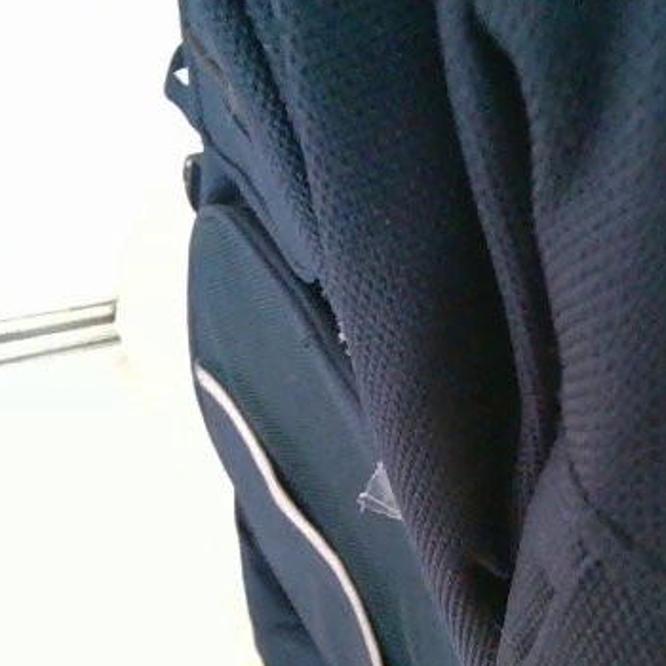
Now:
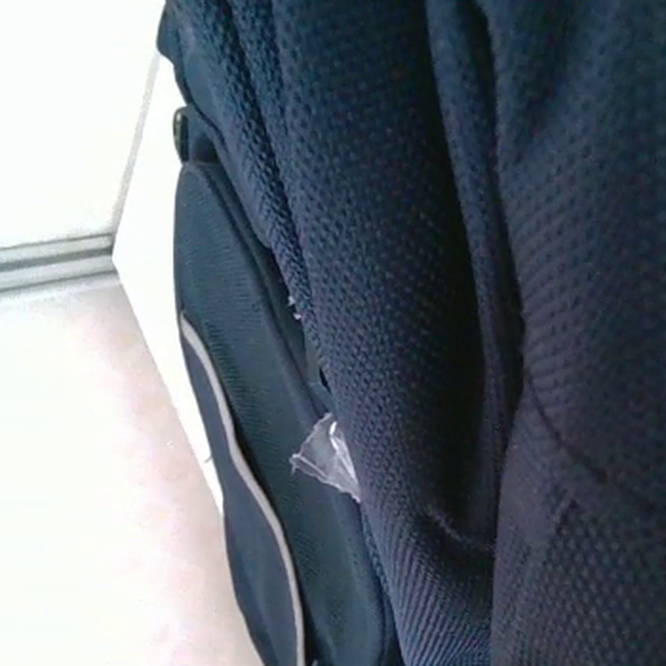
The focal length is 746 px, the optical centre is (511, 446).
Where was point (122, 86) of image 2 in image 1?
[126, 147]
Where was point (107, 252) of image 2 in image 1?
[109, 319]
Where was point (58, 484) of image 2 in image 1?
[60, 556]
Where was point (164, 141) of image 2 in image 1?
[168, 197]
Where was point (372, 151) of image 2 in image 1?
moved
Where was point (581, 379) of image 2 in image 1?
moved
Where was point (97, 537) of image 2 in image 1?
[101, 611]
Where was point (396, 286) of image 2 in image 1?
moved
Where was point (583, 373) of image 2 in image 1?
moved
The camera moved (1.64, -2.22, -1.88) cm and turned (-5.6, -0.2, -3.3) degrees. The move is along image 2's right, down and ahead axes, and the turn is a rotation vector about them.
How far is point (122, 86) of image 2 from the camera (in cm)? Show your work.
Same point in image 1: (126, 147)
Lens distortion: small
Corrected for the turn = (126, 147) rotated by (5.6, 0.2, 3.3) degrees = (132, 36)
Parallax in y = 36 − 86 = -50 px
Pixels from centre = 36 − 446 = -410 px
Depth = (focal length × move down − pixels from centre × move ahead) ÷ parallax = (746 × (-2.22) − (-410) × (-1.88)) ÷ (-50) = (-1656.12 − 770.8) ÷ (-50) = -2426.92 ÷ (-50) = 48.5 cm
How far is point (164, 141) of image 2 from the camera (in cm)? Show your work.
Same point in image 1: (168, 197)
Lens distortion: small
Corrected for the turn = (168, 197) rotated by (5.6, 0.2, 3.3) degrees = (175, 93)
Parallax in y = 93 − 141 = -48 px
Pixels from centre = 93 − 446 = -353 px
Depth = (focal length × move down − pixels from centre × move ahead) ÷ parallax = (746 × (-2.22) − (-353) × (-1.88)) ÷ (-48) = (-1656.12 − 663.64) ÷ (-48) = -2319.76 ÷ (-48) = 48.3 cm
